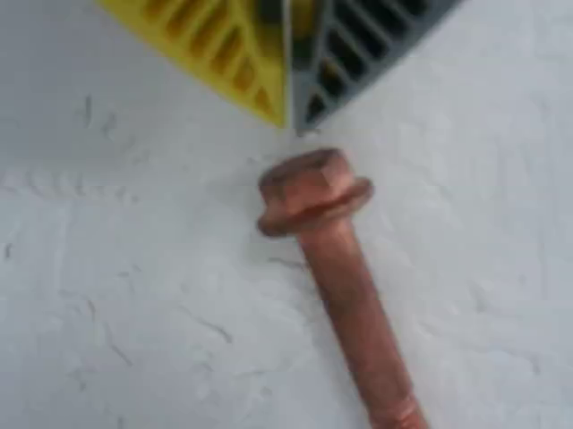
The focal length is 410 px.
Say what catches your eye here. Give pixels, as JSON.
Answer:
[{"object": "copper-coloured metal bolt", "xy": [345, 267]}]

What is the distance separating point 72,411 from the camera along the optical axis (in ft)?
0.457

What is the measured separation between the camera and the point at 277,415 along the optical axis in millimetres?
141

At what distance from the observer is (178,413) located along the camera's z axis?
14.0 centimetres

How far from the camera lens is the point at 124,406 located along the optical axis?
0.460 ft

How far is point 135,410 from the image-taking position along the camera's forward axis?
0.140m
